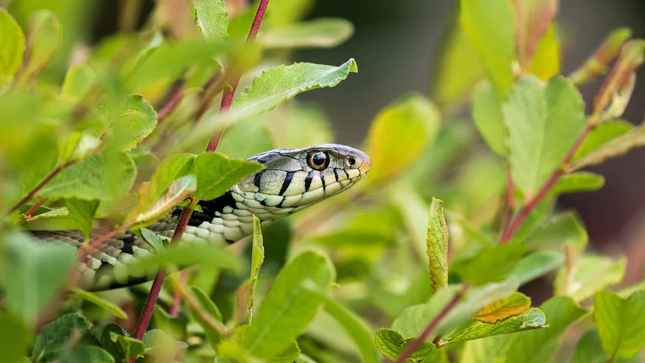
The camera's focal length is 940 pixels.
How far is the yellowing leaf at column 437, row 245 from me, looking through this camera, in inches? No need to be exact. 8
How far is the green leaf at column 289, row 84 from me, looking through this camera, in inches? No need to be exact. 8
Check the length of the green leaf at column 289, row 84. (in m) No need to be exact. 0.03
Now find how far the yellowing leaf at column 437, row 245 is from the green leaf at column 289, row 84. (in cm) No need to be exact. 5
